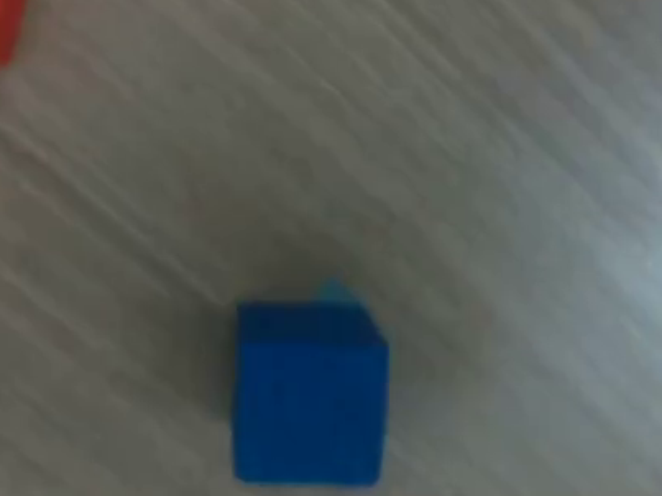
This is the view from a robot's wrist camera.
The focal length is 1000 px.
the spot at pixel (124, 214) range from camera (cm) = 18.6
the spot at pixel (452, 2) distance from lens (cm) = 18.7
the spot at pixel (53, 475) distance to camera (cm) = 19.5
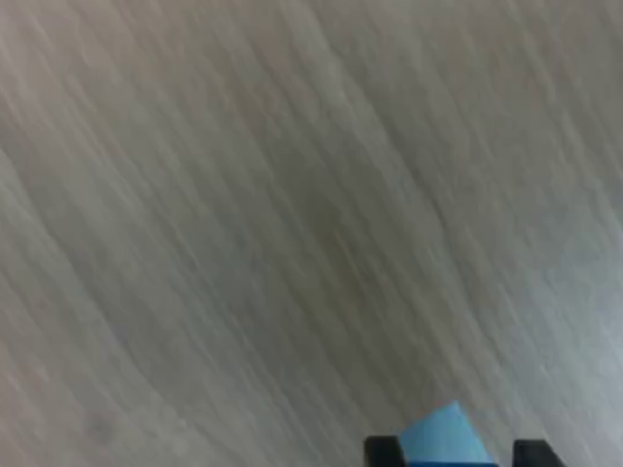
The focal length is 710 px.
the spot at pixel (312, 365) range from camera (cm) = 18.5
the spot at pixel (108, 169) distance from lens (cm) = 17.4
the spot at pixel (525, 308) distance to camera (cm) = 18.2
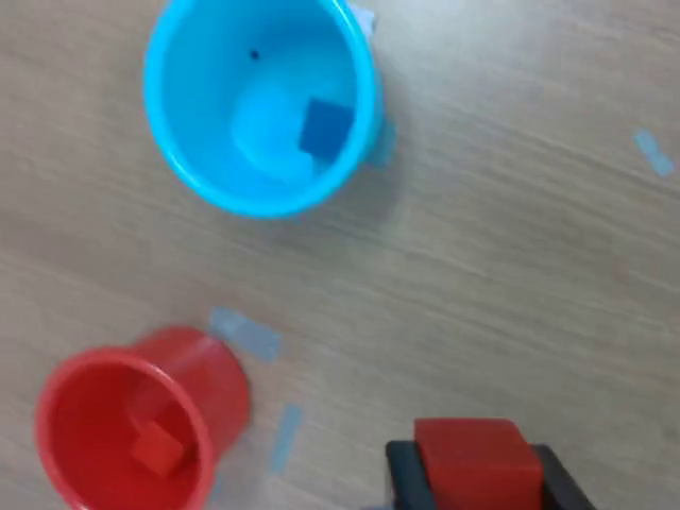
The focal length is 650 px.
the spot at pixel (493, 131) range from camera (cm) = 31.8
the spot at pixel (215, 271) distance from lens (cm) = 36.7
the spot at pixel (403, 180) distance to camera (cm) = 33.3
